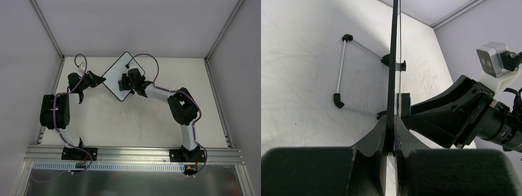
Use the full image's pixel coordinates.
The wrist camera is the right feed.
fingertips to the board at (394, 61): 2 inches
